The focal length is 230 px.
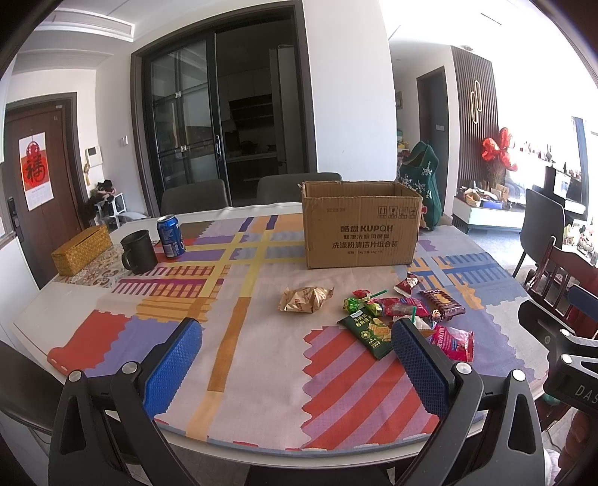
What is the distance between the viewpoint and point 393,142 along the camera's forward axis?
1424 millimetres

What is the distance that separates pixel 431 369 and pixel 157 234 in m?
0.90

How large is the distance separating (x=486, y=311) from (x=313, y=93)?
1579mm

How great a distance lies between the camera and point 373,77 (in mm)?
1199

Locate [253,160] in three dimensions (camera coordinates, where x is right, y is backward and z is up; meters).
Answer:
(-0.665, -3.355, 1.474)

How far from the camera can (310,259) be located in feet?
1.49

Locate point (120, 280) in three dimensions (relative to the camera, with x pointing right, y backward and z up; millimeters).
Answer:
(-470, -478, -71)

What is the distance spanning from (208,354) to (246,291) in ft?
0.51

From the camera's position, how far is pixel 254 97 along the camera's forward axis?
3.02 metres

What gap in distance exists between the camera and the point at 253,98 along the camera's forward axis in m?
3.03

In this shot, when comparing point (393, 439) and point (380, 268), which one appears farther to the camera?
point (380, 268)

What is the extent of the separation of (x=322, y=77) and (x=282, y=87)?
1.194 ft

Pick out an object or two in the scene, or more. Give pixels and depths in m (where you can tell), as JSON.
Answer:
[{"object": "open cardboard box", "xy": [360, 234], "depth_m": 0.422}, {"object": "black mug", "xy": [139, 251], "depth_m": 0.486}, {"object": "gold packet", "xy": [305, 298], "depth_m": 0.344}, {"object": "woven box", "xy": [82, 253]}, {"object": "blue can", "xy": [170, 236], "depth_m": 0.535}]

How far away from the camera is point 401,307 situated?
318 mm

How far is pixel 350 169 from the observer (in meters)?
1.55

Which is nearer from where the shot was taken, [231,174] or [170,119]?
[170,119]

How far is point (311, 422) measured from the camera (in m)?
0.20

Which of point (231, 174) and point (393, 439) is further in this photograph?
point (231, 174)
